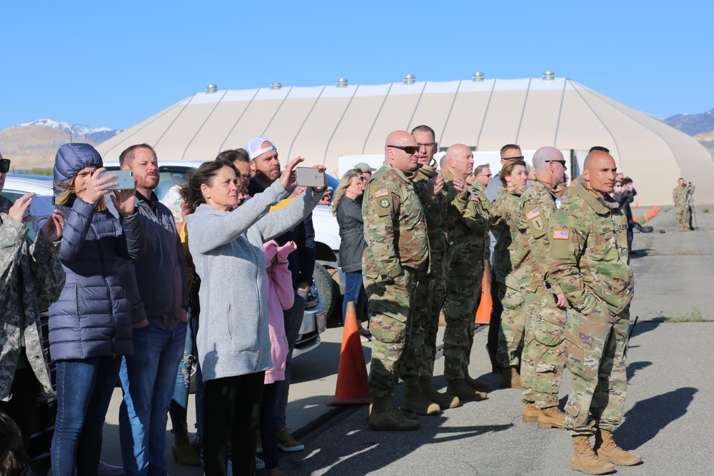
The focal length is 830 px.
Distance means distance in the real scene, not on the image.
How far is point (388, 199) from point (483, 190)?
2777 mm

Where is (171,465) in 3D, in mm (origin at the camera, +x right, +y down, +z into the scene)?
(-1263, 1553, 5652)

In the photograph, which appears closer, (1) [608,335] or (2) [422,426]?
(1) [608,335]

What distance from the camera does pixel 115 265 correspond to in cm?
433

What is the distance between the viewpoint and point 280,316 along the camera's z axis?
509 cm

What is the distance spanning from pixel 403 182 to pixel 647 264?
14.4 metres

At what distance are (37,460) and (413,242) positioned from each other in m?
3.05

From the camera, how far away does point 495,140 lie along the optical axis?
5344 cm

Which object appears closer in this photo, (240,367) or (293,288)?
(240,367)

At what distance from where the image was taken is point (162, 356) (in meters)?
4.86

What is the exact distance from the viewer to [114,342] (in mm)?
4238

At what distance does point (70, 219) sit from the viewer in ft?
13.2

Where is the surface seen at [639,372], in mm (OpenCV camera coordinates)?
(2800, 1338, 8219)

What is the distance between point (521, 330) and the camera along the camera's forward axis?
26.0 ft

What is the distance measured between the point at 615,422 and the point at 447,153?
2888mm

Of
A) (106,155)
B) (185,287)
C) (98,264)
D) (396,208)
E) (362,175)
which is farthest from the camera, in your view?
(106,155)

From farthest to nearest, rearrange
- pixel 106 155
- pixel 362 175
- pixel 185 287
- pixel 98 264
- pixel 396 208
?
pixel 106 155 → pixel 362 175 → pixel 396 208 → pixel 185 287 → pixel 98 264

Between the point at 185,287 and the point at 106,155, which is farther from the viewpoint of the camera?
the point at 106,155

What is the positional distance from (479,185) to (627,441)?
4.42 m

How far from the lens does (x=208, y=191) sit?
14.9 ft

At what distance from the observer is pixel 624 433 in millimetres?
6203

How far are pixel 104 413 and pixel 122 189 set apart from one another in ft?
3.96

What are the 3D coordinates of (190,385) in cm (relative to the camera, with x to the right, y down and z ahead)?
(-153, 135, 762)
